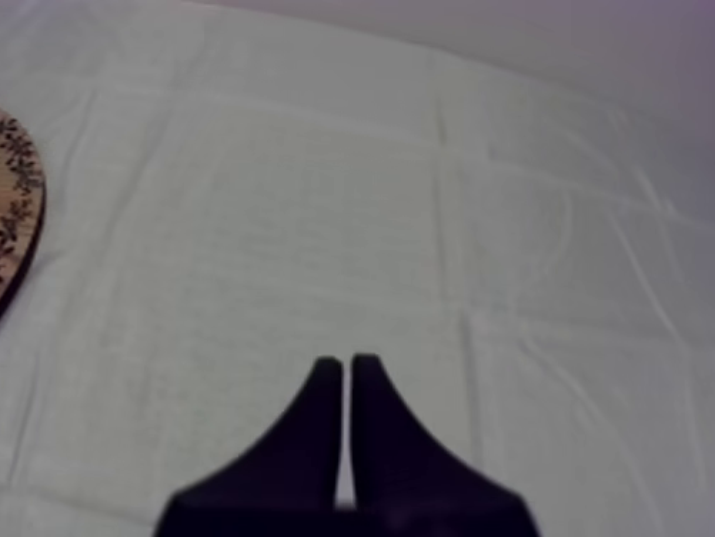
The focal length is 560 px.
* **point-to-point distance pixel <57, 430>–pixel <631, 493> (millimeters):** 324
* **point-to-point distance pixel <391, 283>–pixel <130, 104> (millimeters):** 270
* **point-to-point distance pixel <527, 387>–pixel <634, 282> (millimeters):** 164
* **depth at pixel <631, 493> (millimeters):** 285
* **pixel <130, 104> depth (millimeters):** 429
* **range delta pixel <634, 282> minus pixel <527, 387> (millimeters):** 89
